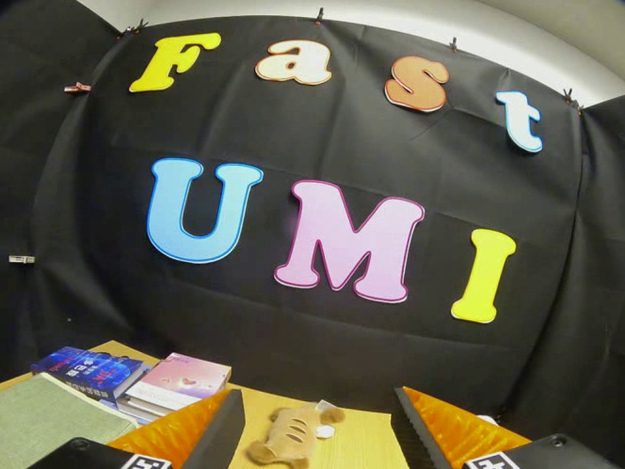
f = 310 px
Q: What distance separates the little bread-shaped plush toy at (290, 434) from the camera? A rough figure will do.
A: The little bread-shaped plush toy at (290, 434) sits about 0.44m away.
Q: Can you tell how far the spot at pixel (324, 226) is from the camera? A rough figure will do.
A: The depth is 0.81m.
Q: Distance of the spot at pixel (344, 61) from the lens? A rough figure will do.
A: Close to 0.85m.
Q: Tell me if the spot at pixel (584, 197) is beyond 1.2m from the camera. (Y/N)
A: N
